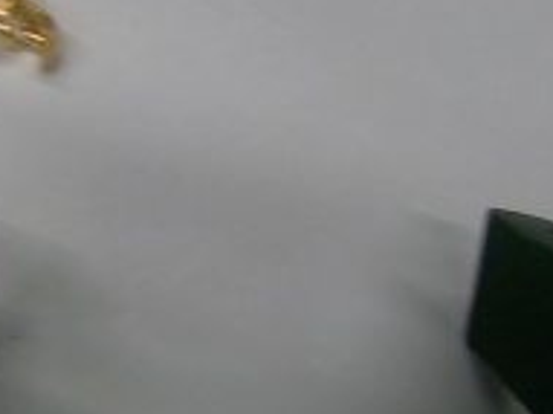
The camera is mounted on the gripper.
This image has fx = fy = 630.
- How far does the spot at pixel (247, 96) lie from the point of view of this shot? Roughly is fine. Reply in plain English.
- Somewhere near 12 centimetres.
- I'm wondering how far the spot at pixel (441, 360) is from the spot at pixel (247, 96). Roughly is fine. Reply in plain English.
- Roughly 6 centimetres.
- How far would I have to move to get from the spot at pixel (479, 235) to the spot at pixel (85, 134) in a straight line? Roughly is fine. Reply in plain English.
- Close to 7 centimetres.
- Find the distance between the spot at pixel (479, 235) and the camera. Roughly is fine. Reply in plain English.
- I'd say 12 centimetres.
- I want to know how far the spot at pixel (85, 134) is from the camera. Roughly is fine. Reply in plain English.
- It's about 12 centimetres away.
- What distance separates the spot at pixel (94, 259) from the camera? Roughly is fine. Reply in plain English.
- I'd estimate 10 centimetres.
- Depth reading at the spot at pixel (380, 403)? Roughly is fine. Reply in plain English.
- The depth is 10 centimetres.
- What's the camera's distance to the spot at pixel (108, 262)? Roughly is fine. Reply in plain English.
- It's 10 centimetres away.
